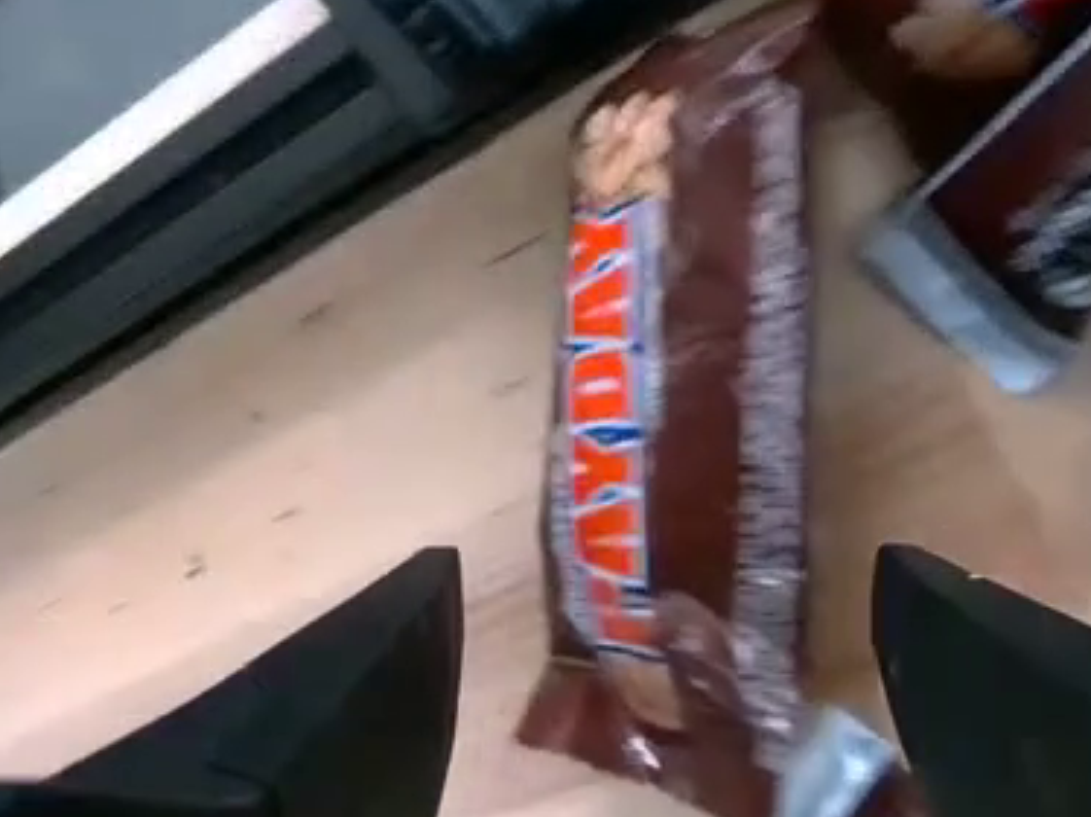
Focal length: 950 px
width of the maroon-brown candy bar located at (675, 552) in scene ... 1.3 in
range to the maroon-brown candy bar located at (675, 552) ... 4.4 in
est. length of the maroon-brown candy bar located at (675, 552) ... 3.7 in
